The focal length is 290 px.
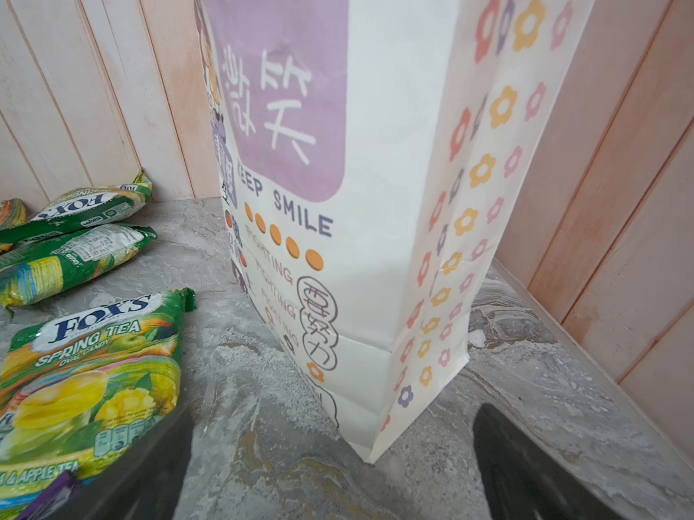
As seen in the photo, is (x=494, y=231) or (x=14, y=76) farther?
(x=14, y=76)

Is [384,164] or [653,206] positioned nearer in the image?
[384,164]

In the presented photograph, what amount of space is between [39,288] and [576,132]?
53.8 centimetres

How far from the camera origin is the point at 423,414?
0.210 m

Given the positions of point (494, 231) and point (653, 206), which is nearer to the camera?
point (494, 231)

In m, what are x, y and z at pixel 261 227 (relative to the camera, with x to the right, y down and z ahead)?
(-0.045, -0.016, 0.149)

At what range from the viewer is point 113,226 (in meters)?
0.330

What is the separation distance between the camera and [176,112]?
1.295 ft

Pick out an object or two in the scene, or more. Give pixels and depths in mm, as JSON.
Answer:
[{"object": "white paper bag", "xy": [364, 225], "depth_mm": 103}, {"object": "Spring Tea packet", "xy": [84, 382], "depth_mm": 180}]

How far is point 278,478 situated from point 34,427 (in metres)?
0.147

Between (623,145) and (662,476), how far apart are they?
0.233 m

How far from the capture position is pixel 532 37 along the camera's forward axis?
0.344 feet

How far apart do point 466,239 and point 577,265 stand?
0.245 m

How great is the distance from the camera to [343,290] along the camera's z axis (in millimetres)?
126

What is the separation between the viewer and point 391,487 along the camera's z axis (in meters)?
0.176

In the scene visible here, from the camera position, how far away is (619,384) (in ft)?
0.941

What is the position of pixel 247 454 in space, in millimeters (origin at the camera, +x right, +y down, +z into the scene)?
(-65, 117, 185)

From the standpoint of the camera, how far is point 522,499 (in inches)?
3.06
